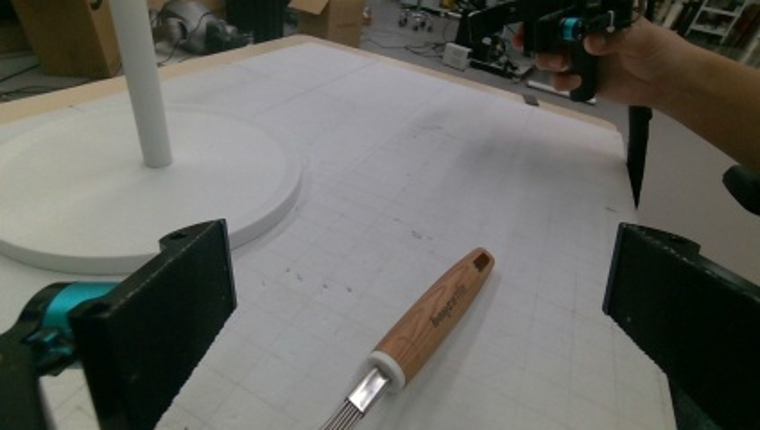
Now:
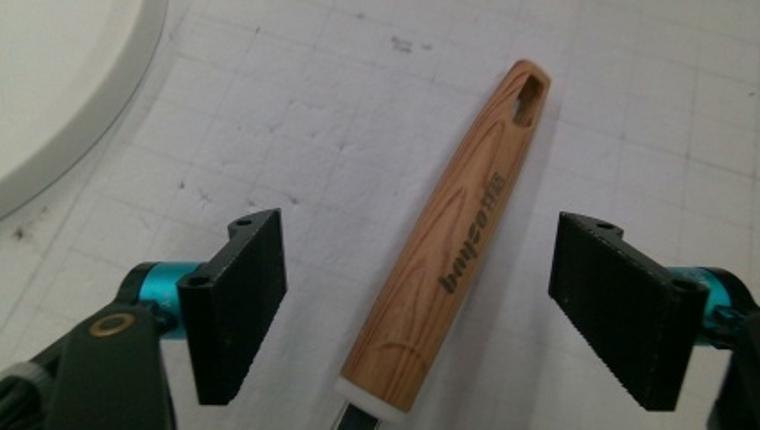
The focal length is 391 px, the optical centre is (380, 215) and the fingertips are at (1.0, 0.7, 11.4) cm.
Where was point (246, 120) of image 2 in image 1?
[329, 249]
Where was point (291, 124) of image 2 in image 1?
[353, 256]
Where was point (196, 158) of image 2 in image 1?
[298, 260]
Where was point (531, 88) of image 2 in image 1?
[484, 260]
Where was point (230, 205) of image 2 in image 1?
[312, 284]
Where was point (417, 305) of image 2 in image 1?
[418, 324]
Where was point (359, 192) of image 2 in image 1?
[386, 292]
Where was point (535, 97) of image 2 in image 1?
[485, 264]
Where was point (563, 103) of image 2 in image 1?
[502, 275]
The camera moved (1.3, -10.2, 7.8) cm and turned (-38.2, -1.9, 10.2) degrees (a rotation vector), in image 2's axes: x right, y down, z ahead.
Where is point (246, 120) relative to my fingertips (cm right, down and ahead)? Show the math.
Match in image 1: (329, 249)
Lens distortion: small
Corrected for the turn = (329, 249) rotated by (38.2, 1.9, -10.2) degrees = (316, -29)
Parallax in y = -29 - 120 = -149 px
Pixels from centre = -29 - 215 = -244 px
Depth = (focal length * move down - pixels from centre * move ahead) / parallax = (391 * (-10.2) - (-244) * 7.8) / (-149) = (-3988.2 - (-1903.2)) / (-149) = -2085 / (-149) = 14.0 cm
Right of the camera = (x - centre x) * depth / focal length = (246 - 380) * 14.0 / 391 = -4.8 cm
Down from the camera = (y - centre y) * depth / focal length = (120 - 215) * 14.0 / 391 = -3.4 cm
From the fingertips = (right, down, depth) - fingertips = (-4.8, -3.4, 14.0) - (1.0, 0.7, 11.4) = (-5.8, -4.1, 2.6) cm
Would closing now pinch that exact spot? no
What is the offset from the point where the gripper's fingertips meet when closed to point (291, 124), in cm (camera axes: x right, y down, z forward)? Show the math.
Match in image 1: (353, 256)
Lens distortion: small
Corrected for the turn = (353, 256) rotated by (38.2, 1.9, -10.2) degrees = (345, -25)
Parallax in y = -25 - 124 = -149 px
Pixels from centre = -25 - 215 = -240 px
Depth = (focal length * move down - pixels from centre * move ahead) / parallax = (391 * (-10.2) - (-240) * 7.8) / (-149) = (-3988.2 - (-1872)) / (-149) = -2116.2 / (-149) = 14.2 cm
Right of the camera = (x - centre x) * depth / focal length = (291 - 380) * 14.2 / 391 = -3.2 cm
Down from the camera = (y - centre y) * depth / focal length = (124 - 215) * 14.2 / 391 = -3.3 cm
From the fingertips = (right, down, depth) - fingertips = (-3.2, -3.3, 14.2) - (1.0, 0.7, 11.4) = (-4.2, -4.0, 2.8) cm
Would closing now pinch that exact spot? no
